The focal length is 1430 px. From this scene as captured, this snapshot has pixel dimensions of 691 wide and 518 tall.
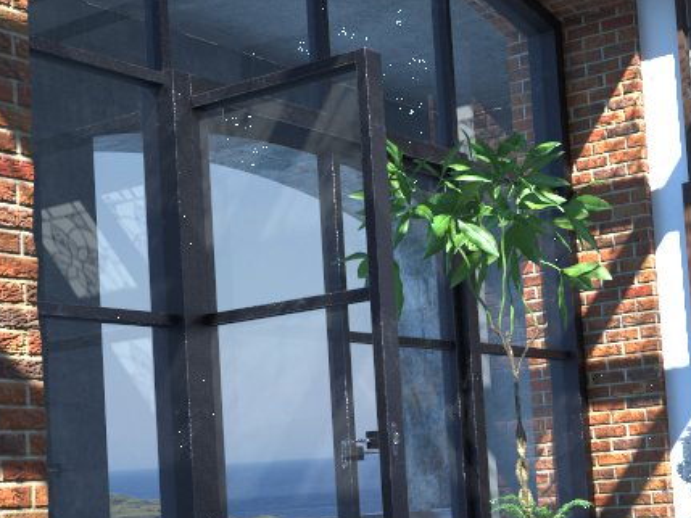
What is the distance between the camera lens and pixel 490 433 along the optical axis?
6.28m

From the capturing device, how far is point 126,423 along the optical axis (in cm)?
466

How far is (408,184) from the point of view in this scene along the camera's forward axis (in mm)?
5258

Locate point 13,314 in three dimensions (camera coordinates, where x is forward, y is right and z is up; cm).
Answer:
(379, -85, -15)

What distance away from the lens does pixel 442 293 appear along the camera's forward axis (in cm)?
615

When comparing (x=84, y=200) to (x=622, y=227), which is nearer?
(x=84, y=200)

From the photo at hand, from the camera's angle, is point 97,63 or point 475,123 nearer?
point 97,63

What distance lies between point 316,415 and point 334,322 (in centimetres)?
31

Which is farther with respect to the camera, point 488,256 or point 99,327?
point 488,256

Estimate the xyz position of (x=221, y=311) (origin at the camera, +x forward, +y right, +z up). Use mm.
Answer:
(4881, -413, -180)

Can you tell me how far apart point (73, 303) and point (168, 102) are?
2.66 feet

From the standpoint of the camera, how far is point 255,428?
4735mm

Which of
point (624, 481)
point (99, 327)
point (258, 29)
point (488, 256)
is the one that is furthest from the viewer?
point (624, 481)

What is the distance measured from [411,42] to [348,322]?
2.07m

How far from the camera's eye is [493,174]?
5616 millimetres

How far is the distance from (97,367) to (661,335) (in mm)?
3082

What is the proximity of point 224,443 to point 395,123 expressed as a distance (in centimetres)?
183

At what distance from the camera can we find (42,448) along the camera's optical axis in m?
3.78

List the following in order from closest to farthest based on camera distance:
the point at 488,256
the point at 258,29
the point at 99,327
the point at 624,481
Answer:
the point at 99,327
the point at 258,29
the point at 488,256
the point at 624,481

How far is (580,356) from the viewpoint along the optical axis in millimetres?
6843

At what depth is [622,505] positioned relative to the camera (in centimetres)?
666

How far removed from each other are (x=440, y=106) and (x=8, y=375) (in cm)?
306

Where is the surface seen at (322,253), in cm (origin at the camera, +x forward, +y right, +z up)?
(462, -7, 2)
